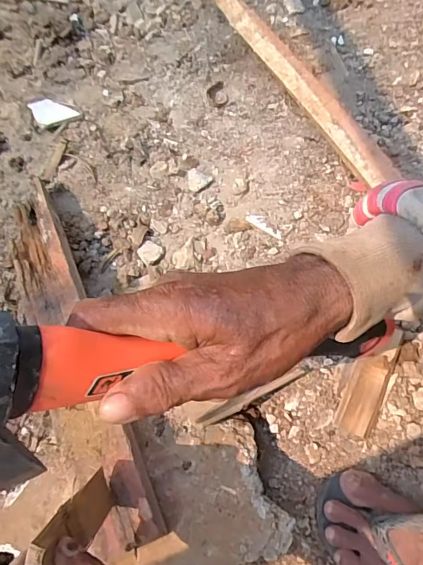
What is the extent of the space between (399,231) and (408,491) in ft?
1.172

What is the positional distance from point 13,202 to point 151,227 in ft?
0.713

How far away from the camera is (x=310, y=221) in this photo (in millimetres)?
592

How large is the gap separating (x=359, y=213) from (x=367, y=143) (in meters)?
0.341

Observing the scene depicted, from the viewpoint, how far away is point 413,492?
1.500 ft

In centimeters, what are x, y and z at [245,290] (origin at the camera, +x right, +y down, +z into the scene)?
(1.7, 0.4, 21.1)

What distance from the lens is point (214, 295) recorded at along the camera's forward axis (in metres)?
0.205

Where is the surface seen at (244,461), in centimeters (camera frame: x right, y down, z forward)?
(3.5, 18.6, 43.1)

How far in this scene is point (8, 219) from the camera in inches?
24.27

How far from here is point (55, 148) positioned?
0.665 meters

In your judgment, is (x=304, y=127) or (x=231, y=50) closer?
(x=304, y=127)

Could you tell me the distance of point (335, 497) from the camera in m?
0.458

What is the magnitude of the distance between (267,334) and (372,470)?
0.358 m

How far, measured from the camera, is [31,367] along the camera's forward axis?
173 millimetres

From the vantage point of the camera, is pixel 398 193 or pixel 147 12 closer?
pixel 398 193

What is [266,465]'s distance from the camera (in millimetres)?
489

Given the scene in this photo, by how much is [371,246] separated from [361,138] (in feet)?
1.308

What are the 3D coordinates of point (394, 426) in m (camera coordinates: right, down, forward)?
(0.212, 0.167, 0.481)

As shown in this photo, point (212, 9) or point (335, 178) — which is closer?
point (335, 178)

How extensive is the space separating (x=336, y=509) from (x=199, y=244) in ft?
1.183

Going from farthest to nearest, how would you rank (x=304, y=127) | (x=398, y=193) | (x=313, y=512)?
(x=304, y=127) > (x=313, y=512) > (x=398, y=193)

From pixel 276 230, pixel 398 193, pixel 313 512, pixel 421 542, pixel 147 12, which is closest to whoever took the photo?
pixel 398 193

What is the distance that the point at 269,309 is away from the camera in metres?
0.205
